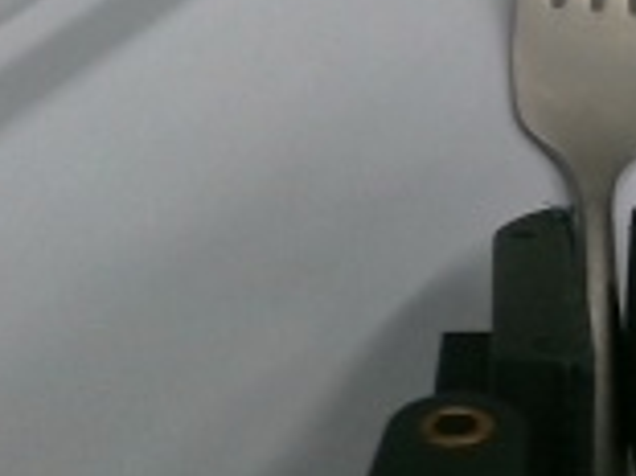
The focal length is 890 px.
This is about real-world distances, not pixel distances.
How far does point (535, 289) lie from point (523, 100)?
0.045 m

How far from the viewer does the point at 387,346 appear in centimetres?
11.4

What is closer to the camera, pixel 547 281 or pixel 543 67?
pixel 547 281

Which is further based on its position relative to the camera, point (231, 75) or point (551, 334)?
point (231, 75)

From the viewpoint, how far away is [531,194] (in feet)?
0.374

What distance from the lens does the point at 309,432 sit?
0.362ft

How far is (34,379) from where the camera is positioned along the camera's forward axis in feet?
0.390

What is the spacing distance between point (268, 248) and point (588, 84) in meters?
0.048

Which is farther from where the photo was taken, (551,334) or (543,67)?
(543,67)

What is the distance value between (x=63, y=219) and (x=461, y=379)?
0.067 m

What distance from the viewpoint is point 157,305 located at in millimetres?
121

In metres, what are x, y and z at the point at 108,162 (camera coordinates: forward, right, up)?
(0.132, -0.028, 0.010)

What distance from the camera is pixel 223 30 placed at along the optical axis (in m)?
0.139

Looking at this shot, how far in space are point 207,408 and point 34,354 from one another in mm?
23

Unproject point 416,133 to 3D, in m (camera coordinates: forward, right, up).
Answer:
(0.127, 0.014, 0.015)

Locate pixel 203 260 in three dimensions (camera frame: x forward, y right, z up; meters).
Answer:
(0.123, -0.014, -0.003)

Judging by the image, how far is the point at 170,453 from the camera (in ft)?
0.367

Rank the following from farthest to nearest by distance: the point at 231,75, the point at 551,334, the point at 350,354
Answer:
1. the point at 231,75
2. the point at 350,354
3. the point at 551,334

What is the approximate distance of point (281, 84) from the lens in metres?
0.133

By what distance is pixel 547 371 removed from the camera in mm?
73

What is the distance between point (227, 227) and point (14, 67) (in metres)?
0.042

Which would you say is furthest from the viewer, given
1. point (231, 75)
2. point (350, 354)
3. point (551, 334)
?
point (231, 75)
